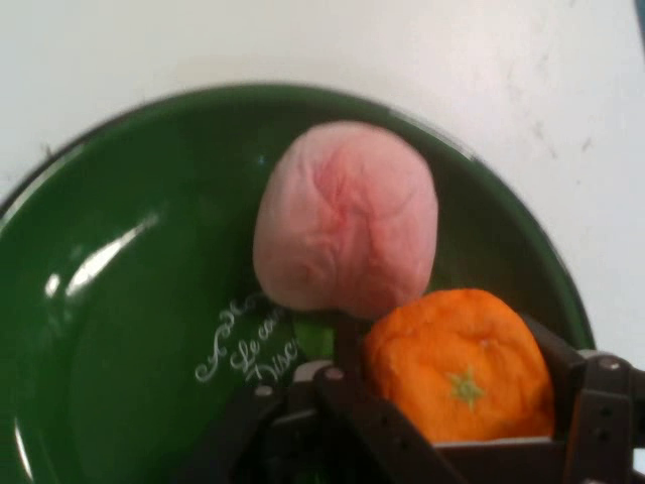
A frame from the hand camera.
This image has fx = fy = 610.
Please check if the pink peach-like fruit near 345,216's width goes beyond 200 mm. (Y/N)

N.

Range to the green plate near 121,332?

229 mm.

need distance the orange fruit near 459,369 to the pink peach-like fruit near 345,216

66 mm.

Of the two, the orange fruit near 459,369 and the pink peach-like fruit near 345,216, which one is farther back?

The pink peach-like fruit.

